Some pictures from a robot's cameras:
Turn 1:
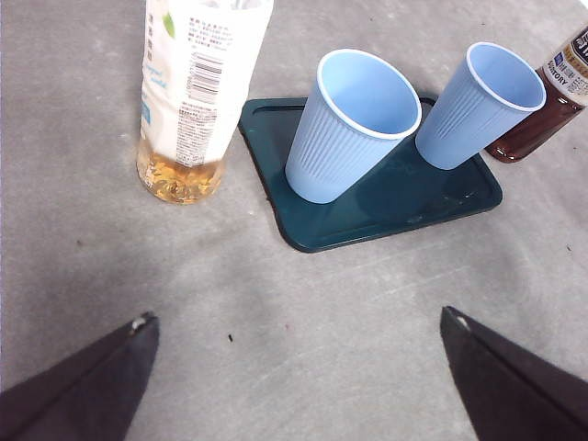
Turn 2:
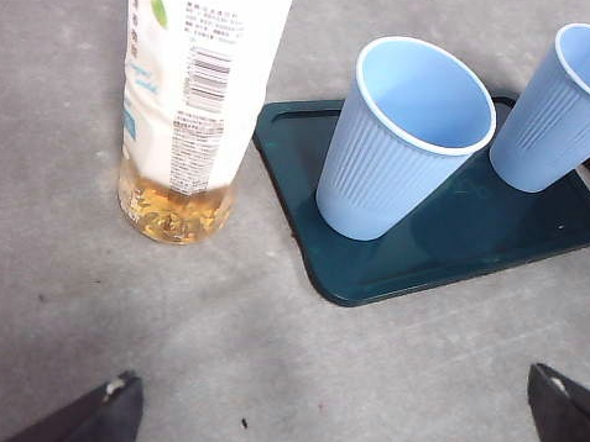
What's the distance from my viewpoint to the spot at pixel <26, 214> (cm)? 32.4
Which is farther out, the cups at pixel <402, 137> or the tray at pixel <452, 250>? tray
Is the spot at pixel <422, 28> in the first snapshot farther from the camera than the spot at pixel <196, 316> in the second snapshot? Yes.
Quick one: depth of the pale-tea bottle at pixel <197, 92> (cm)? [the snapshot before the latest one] 23.0
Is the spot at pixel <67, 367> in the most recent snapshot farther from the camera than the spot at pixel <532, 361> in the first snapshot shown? Yes.
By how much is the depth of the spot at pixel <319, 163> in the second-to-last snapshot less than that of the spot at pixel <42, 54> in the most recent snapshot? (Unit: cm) 6.6
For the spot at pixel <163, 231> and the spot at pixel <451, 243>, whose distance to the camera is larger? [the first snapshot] spot at pixel <451, 243>
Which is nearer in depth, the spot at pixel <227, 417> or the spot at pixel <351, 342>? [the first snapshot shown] spot at pixel <227, 417>
